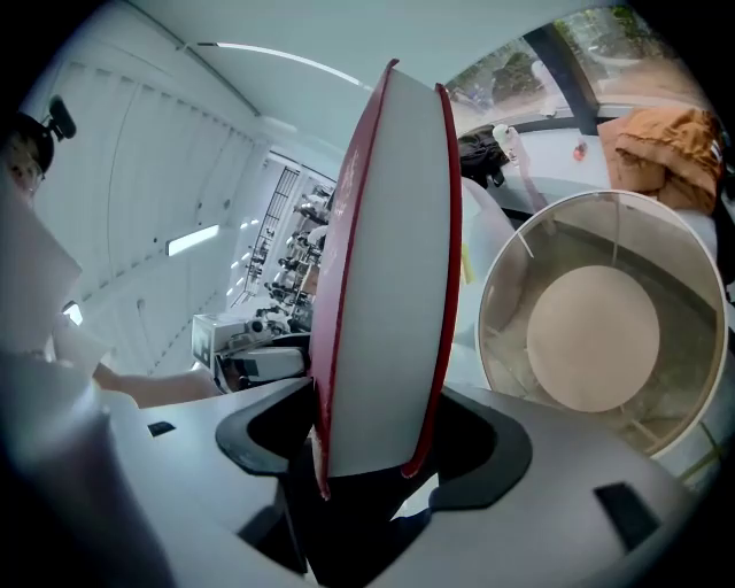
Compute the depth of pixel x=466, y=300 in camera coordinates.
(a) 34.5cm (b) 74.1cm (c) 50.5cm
b
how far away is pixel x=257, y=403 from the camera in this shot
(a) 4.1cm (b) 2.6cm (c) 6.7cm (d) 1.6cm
c
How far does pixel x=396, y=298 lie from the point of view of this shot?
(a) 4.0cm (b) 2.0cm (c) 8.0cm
c
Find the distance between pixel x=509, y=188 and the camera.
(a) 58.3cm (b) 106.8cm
a
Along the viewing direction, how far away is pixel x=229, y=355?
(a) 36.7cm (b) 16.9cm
b
